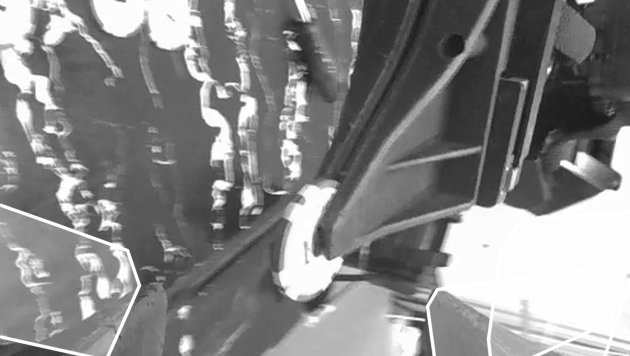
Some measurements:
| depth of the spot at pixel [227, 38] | 17 inches |
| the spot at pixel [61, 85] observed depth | 12 inches |
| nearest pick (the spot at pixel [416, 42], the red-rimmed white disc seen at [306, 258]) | the red-rimmed white disc seen at [306, 258] |
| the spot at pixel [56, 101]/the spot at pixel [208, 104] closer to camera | the spot at pixel [56, 101] |
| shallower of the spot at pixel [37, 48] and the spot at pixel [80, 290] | the spot at pixel [37, 48] |
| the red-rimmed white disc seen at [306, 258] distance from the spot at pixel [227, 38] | 11 inches |
